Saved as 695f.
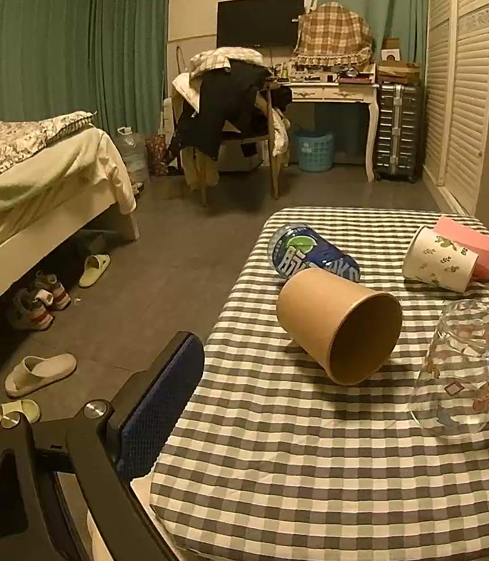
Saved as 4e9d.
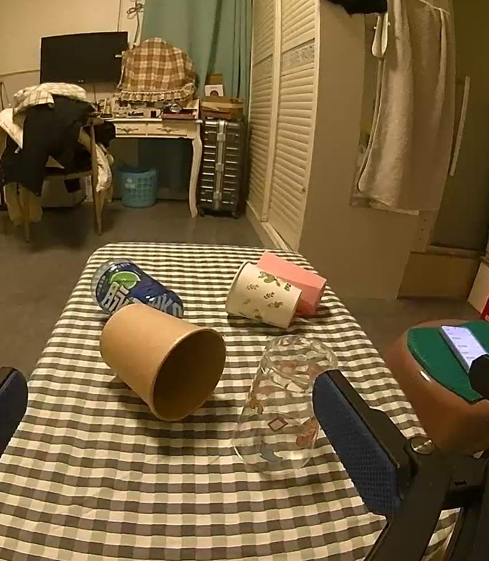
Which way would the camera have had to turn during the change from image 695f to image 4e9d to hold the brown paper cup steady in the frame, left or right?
left

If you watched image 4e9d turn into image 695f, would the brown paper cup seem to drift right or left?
right

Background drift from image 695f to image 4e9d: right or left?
left

